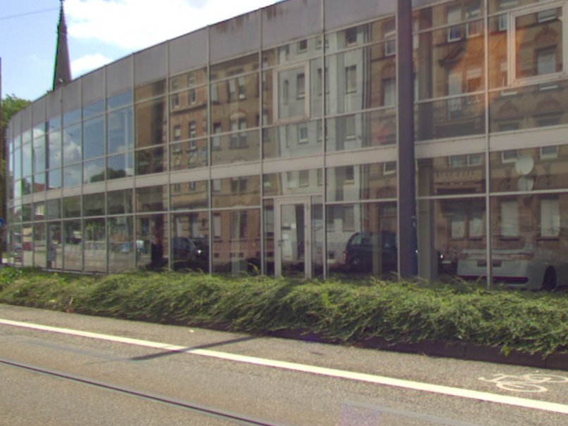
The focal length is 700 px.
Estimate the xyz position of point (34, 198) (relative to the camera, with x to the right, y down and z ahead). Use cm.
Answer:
(-1049, -59, 3057)

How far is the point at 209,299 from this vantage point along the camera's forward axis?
1201cm

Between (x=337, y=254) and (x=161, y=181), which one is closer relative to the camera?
(x=161, y=181)

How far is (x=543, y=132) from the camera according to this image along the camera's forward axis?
41.5 feet

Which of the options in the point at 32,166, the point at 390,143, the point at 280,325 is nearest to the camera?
the point at 280,325

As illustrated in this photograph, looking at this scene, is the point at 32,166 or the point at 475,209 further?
the point at 32,166

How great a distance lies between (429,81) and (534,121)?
351 centimetres

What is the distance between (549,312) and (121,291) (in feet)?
28.3

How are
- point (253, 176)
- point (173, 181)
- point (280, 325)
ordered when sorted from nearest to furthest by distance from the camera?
point (280, 325), point (253, 176), point (173, 181)

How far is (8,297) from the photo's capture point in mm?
17187

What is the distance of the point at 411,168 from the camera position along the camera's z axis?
1430 centimetres

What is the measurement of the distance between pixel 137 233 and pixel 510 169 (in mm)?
12560

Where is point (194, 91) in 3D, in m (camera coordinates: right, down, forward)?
(-2.53, -3.37, 20.42)

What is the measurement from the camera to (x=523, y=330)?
25.5ft

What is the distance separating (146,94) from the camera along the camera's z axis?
2358 cm

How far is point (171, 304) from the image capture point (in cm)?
1240

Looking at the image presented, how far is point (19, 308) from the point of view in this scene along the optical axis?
1609 centimetres

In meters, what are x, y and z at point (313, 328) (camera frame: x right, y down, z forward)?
(0.42, 1.58, 9.78)

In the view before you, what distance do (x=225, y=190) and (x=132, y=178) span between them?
354 cm

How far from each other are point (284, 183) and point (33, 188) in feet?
52.5

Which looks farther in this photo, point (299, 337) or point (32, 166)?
point (32, 166)

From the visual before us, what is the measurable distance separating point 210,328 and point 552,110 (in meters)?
7.19

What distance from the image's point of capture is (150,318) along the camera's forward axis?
1266 cm
